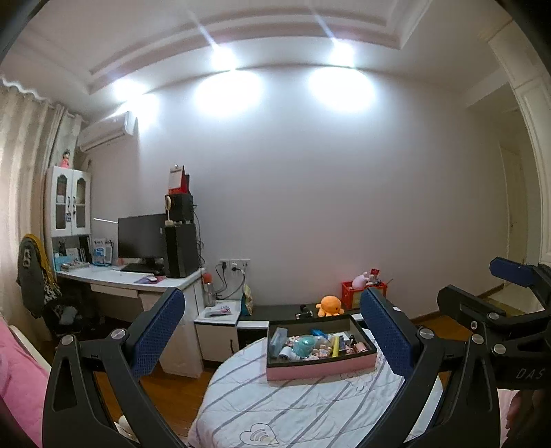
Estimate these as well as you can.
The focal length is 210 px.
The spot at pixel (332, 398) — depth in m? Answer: around 0.33 m
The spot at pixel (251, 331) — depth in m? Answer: around 1.28 m
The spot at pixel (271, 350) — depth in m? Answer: around 0.49 m
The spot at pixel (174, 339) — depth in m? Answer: around 1.13 m
